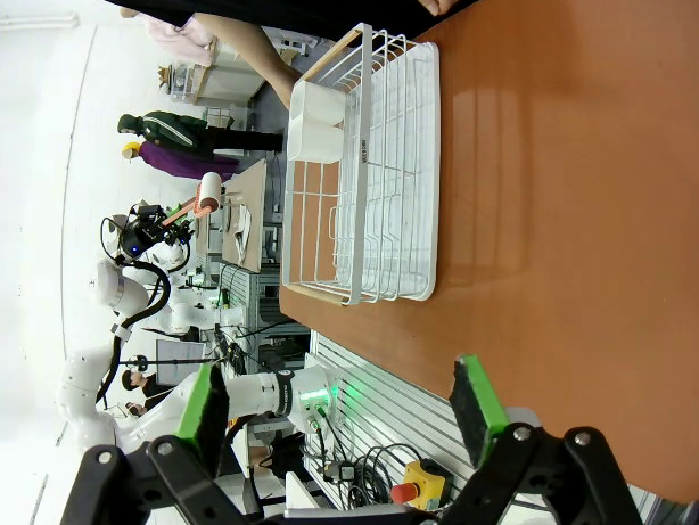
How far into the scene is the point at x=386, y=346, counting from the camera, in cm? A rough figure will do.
roughly 73 cm
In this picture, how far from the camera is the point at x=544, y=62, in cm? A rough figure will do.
roughly 42 cm
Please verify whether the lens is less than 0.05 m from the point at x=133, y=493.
no
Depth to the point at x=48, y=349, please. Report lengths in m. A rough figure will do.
roughly 3.05 m
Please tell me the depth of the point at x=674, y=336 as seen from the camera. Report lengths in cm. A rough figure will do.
roughly 29 cm
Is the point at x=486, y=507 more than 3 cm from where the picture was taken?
yes
